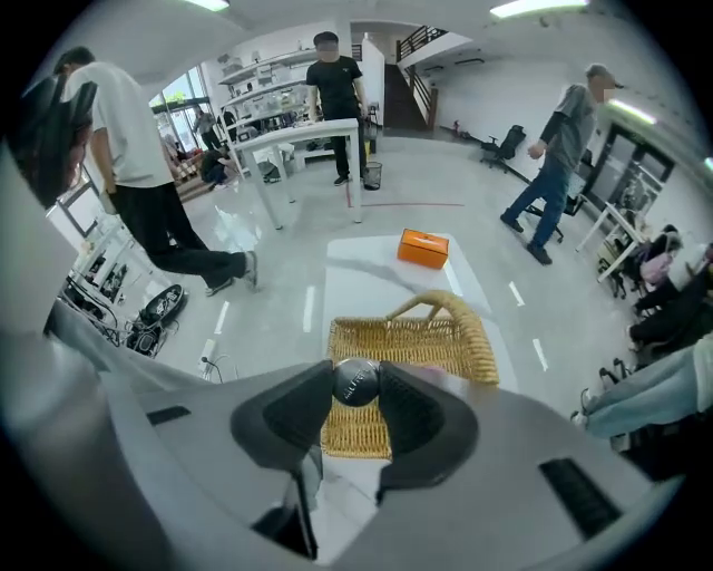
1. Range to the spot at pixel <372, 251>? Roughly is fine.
0.59 m
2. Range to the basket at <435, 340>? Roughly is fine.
0.21 m
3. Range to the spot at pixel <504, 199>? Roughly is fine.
1.74 m
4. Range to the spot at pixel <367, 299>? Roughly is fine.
0.48 m
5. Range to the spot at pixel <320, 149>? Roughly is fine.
2.52 m
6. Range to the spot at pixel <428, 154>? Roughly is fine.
2.81 m
